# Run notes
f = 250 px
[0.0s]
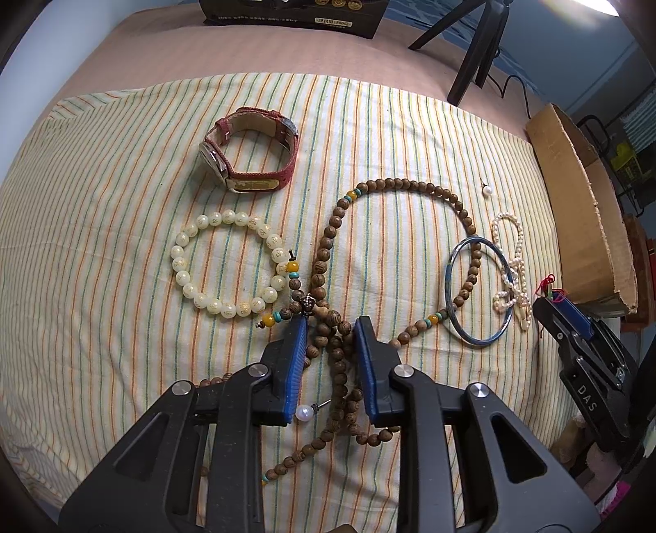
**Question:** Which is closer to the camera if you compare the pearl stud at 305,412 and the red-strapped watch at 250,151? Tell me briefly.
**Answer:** Should be the pearl stud.

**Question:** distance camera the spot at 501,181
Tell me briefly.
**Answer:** 183 millimeters.

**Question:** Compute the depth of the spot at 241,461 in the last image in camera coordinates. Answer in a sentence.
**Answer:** The camera is 42 millimeters from the spot at 241,461 in the last image.

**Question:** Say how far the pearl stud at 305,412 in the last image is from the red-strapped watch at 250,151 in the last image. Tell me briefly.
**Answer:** Roughly 152 millimeters in a straight line.

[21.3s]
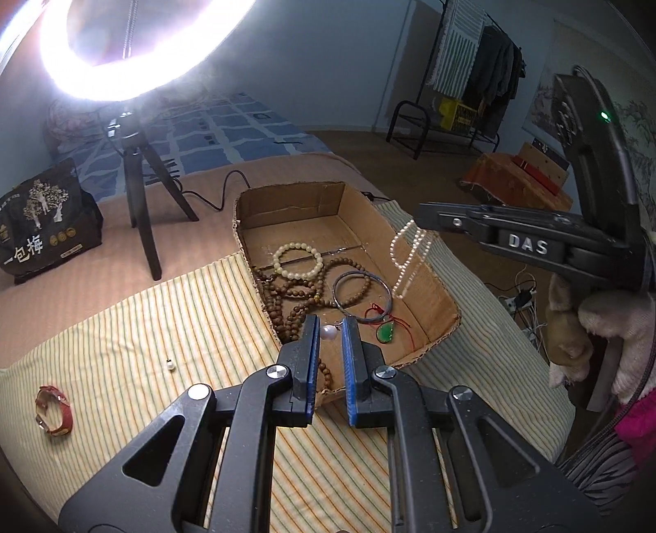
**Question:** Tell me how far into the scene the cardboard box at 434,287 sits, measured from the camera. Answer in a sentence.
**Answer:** I'd estimate 258 millimeters.

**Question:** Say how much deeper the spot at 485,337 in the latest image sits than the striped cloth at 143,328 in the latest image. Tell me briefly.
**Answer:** Estimated 75 millimeters.

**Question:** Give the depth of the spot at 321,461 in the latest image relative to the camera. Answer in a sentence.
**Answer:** It's about 165 millimeters away.

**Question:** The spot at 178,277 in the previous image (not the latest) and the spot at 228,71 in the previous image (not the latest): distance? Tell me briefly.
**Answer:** Just about 185 millimeters.

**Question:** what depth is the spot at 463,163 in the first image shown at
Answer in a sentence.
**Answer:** The depth is 177 millimeters.

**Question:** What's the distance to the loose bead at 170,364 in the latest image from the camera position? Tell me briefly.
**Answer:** Depth: 195 millimeters.

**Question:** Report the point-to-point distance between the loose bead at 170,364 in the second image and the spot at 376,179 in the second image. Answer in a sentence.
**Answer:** That's roughly 1268 millimeters.

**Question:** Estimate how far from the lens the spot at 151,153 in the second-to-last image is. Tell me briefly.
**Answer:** About 129 millimeters from the camera.

